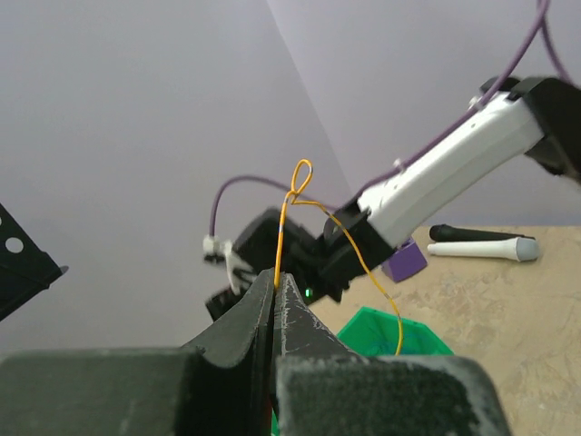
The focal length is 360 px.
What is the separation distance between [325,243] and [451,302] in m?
0.451

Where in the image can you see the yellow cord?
[282,232]

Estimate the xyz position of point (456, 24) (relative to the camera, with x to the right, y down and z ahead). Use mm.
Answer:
(326, -400, 712)

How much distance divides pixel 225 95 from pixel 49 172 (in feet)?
1.404

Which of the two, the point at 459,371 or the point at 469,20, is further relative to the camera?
the point at 469,20

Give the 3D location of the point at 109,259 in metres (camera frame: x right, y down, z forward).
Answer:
(-0.377, 0.077, 0.708)

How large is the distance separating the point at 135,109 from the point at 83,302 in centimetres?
40.5

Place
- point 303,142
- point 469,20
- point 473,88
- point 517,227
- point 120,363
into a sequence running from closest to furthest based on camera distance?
point 120,363 → point 469,20 → point 473,88 → point 517,227 → point 303,142

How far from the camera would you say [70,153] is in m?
0.669

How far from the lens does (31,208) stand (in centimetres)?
63.0

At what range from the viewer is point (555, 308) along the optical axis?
600 mm

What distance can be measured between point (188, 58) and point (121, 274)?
1.682 feet

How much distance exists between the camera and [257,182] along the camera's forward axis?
0.938m

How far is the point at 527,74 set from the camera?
2.209 feet

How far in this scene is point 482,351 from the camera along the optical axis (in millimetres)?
590

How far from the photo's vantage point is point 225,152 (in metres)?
0.879

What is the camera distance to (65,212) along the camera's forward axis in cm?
66.3

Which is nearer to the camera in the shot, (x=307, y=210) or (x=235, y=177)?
(x=235, y=177)
